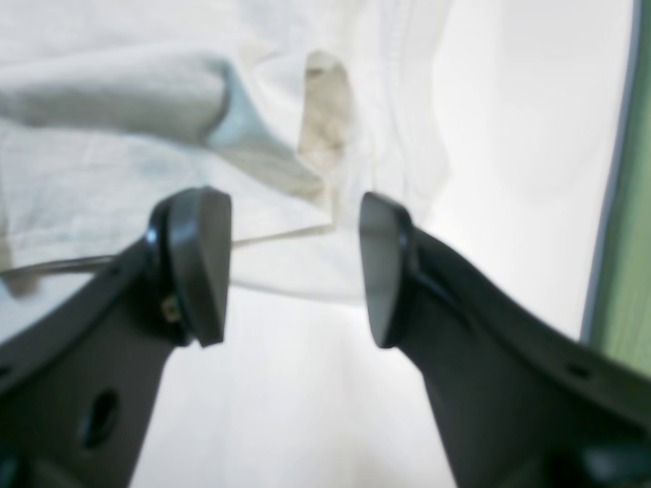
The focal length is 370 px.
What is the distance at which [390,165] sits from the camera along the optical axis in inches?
8.17

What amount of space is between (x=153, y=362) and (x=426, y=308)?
2.51 inches

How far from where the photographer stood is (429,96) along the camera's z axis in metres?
0.211

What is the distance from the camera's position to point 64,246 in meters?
0.165

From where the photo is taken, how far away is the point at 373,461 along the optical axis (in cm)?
21.8

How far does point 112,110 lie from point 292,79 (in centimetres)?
8.7

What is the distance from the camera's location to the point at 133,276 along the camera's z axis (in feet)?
0.252

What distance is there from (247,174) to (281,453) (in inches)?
5.95

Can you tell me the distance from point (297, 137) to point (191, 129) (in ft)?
0.171

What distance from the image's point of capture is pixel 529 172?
9.16 inches

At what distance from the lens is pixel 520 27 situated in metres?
0.225

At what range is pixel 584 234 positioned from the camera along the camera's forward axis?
0.811ft

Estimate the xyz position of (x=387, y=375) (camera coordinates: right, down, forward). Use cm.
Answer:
(3.5, 7.5, 21.6)

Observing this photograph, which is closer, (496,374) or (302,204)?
(496,374)

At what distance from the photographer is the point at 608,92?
0.245m

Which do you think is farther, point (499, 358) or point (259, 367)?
point (259, 367)

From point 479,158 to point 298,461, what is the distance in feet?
0.653

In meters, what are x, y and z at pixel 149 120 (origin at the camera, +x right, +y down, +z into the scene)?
(-0.082, -0.058, 0.167)

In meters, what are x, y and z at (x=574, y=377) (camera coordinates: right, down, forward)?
(0.034, 0.019, 0.054)

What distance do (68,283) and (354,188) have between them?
15.0 centimetres
